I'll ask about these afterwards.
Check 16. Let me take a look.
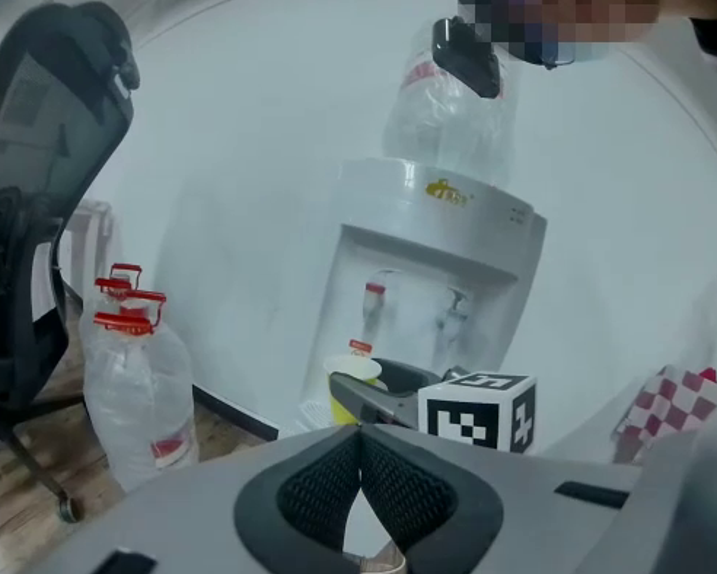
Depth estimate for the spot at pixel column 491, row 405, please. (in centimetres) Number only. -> 11.7
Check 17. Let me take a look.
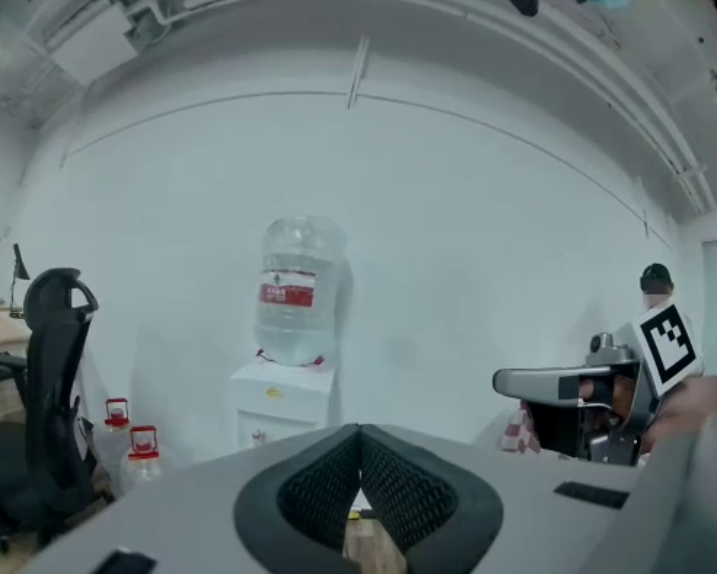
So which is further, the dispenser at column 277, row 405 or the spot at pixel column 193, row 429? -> spot at pixel column 193, row 429
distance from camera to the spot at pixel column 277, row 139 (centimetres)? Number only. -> 93.2
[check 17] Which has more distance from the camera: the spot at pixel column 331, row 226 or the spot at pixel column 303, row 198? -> spot at pixel column 303, row 198
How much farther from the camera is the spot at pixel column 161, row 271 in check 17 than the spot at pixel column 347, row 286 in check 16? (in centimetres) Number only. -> 54.0
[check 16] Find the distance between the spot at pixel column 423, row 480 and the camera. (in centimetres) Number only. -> 5.8
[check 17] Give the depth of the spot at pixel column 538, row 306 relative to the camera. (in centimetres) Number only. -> 88.8
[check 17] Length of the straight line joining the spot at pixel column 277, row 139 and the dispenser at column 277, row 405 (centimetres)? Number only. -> 112.0
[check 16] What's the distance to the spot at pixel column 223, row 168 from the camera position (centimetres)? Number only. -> 65.2
